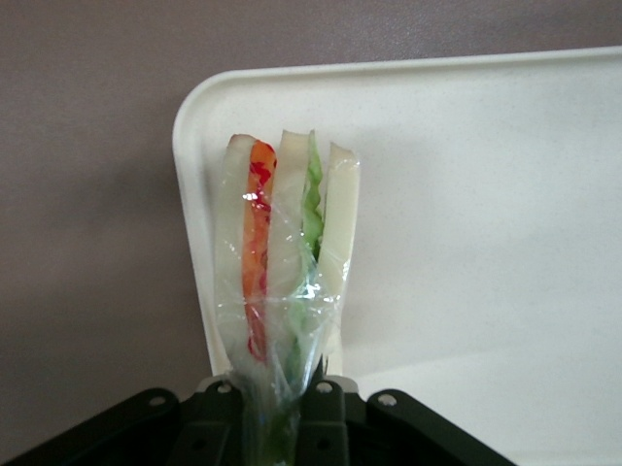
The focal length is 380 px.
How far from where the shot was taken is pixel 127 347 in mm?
230

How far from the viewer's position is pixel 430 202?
0.200m

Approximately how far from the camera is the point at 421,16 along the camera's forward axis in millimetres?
174

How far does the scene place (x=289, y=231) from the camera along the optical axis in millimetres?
136

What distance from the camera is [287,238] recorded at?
13.5 centimetres

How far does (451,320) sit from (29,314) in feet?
0.821

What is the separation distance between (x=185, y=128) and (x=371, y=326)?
14.7cm

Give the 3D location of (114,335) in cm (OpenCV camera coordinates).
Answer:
(-12.1, 5.9, 22.8)

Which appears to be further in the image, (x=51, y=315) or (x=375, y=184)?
(x=51, y=315)

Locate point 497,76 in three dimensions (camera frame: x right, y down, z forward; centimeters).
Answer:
(8.9, -7.8, 18.1)

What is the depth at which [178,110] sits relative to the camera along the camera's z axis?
187 mm

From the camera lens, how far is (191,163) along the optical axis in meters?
0.187

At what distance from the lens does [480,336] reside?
22.6 centimetres

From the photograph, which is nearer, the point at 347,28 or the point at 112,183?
the point at 347,28

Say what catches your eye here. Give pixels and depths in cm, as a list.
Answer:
- sandwich (283, 282): 13.0 cm

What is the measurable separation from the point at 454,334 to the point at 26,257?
25.1 centimetres

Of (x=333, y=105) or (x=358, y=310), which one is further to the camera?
(x=358, y=310)

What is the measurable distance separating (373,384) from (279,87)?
0.180 m
